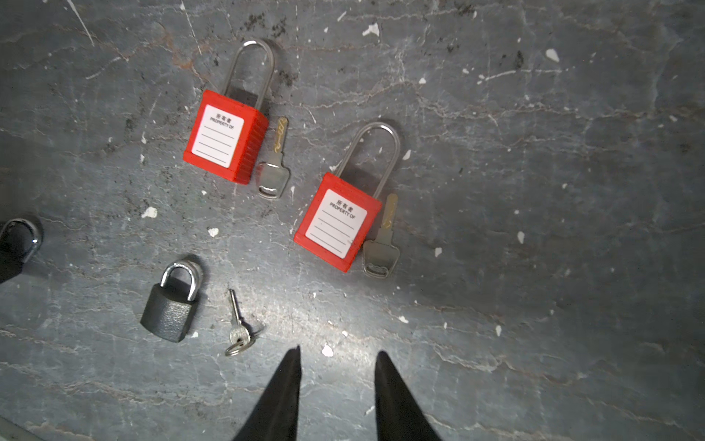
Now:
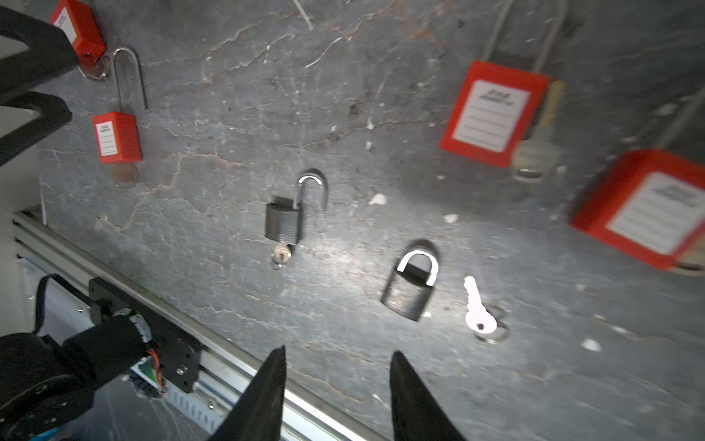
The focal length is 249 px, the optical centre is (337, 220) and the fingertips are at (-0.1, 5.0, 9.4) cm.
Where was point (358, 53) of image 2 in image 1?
[134, 73]
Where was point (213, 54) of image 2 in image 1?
out of view
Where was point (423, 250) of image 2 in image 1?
[182, 263]
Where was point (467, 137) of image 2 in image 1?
[202, 153]
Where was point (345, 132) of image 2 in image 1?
[121, 144]
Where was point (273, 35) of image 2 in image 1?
[55, 45]
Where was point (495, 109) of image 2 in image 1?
[222, 130]
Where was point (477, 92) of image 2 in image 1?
[208, 115]
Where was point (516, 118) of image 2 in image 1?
[236, 140]
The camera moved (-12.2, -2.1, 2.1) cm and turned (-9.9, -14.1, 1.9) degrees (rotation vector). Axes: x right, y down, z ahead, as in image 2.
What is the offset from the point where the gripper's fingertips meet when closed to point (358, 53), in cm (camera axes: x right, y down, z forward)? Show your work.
Same point in image 1: (134, 73)
Lens distortion: small
Corrected for the turn = (134, 73) rotated by (9.9, 14.1, -1.9) degrees = (200, 44)
Disparity in x = 200 - 358 = -158 px
Pixels from centre = 200 - 337 = -137 px
Depth = (focal length * move right - pixels from centre * move ahead) / disparity = (249 * (-12.2) - (-137) * 2.1) / (-158) = (-3037.8 - (-287.7)) / (-158) = -2750.1 / (-158) = 17.4 cm
Right of the camera ~ 1.5 cm
Down from the camera ~ -10.9 cm
Offset = (right, down, depth) - fingertips = (1.5, -10.9, 17.4) - (-0.1, 5.0, 9.4) = (1.6, -15.9, 8.0) cm
Between the fingers? no
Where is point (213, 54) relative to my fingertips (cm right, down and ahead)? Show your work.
Same point in image 1: out of view, so can't triangulate
Depth ~ 21.7 cm
Right of the camera ~ -10.8 cm
Down from the camera ~ -13.5 cm
Offset = (right, down, depth) - fingertips = (-10.8, -13.5, 21.7) - (-0.1, 5.0, 9.4) = (-10.7, -18.5, 12.3) cm
Between the fingers? no
